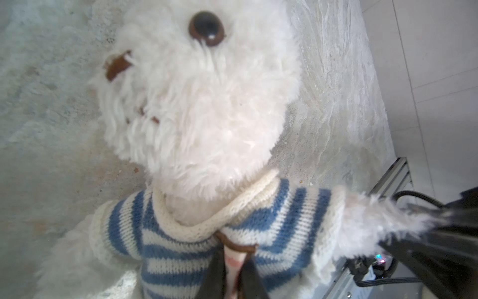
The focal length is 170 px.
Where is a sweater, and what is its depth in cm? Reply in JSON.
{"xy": [281, 216], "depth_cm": 8.3}
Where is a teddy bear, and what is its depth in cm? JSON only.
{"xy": [196, 81], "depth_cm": 7.0}
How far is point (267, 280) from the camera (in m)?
0.084
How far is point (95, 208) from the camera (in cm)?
13.2
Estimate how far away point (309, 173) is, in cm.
27.1
